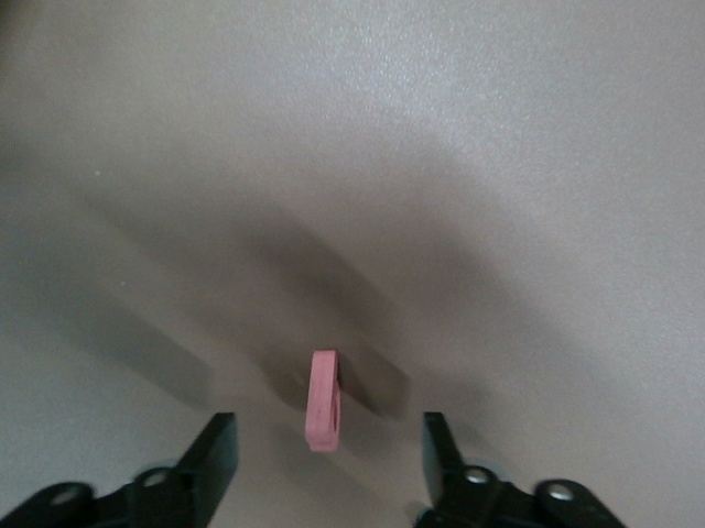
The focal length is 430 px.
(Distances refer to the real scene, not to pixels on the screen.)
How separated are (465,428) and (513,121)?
113mm

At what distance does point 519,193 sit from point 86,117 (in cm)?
14.6

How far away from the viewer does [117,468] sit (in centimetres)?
17.9

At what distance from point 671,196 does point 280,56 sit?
5.26 inches

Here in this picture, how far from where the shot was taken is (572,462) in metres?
0.166

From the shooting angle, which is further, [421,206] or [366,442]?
[366,442]

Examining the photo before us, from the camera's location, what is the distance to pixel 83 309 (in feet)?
0.525

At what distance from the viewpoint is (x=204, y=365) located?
0.164 meters

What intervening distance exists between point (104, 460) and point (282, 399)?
0.277 feet

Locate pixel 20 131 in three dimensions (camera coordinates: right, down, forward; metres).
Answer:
(-0.114, -0.047, 0.143)

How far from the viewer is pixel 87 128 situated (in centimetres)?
14.2

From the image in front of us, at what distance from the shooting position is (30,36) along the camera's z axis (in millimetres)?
135

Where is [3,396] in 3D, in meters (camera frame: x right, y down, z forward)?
(-0.143, 0.052, 0.172)

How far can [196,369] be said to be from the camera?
16.4cm

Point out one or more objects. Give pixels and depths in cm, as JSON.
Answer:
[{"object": "red-pink letter", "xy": [324, 402], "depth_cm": 14.3}]

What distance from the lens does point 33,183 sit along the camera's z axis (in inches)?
5.82

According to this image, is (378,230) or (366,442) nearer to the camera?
(378,230)

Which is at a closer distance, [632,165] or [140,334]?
[632,165]
